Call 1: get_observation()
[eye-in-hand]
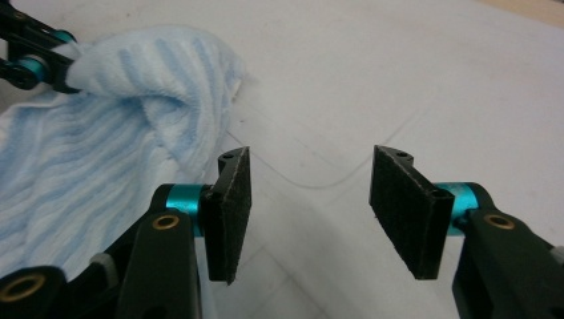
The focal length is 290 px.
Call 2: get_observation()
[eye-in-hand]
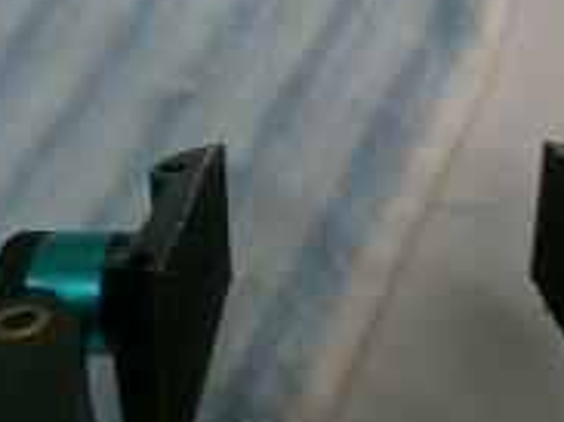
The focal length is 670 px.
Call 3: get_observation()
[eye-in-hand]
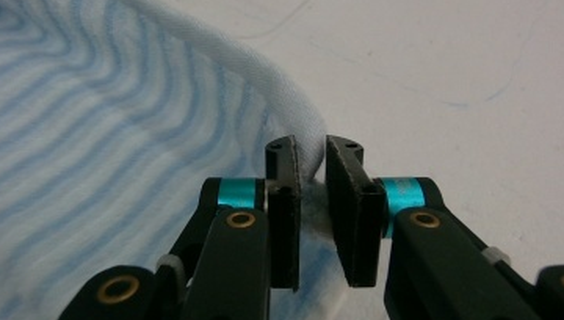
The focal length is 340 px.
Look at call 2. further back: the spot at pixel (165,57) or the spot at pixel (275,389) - the spot at pixel (165,57)
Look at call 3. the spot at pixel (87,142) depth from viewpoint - 0.166 m
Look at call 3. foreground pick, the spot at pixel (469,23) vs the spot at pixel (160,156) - the spot at pixel (160,156)
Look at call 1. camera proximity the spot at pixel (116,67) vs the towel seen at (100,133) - the spot at pixel (116,67)
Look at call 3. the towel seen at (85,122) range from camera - 0.171 m
